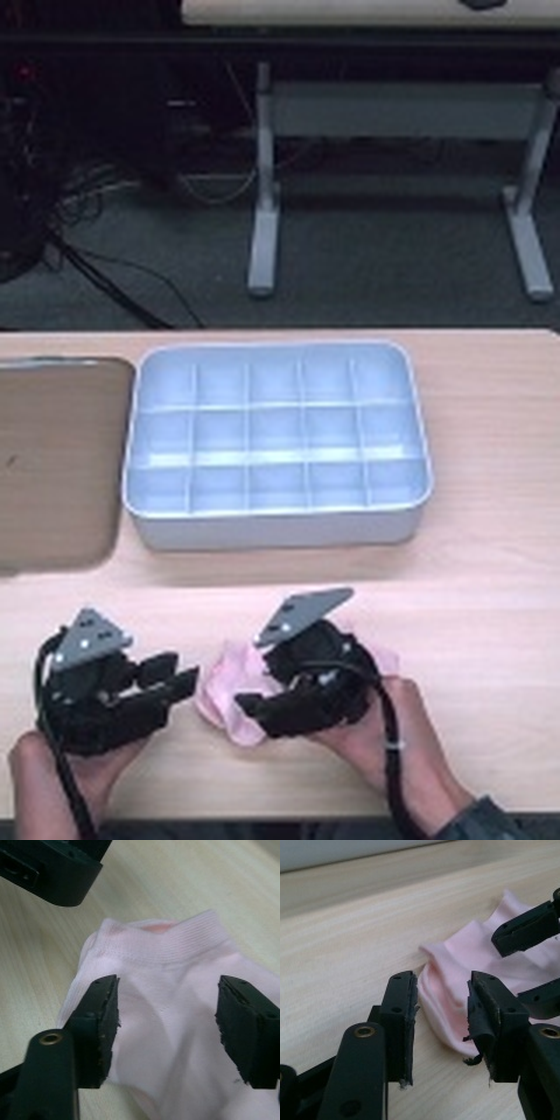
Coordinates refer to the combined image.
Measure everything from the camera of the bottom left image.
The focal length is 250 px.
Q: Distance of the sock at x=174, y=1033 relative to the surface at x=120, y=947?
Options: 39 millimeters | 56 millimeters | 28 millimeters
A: 56 millimeters
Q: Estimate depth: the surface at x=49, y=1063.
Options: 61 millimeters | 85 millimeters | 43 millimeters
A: 61 millimeters
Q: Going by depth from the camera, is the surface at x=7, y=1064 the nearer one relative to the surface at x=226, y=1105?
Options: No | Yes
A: No
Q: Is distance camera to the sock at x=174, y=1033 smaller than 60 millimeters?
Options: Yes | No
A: No
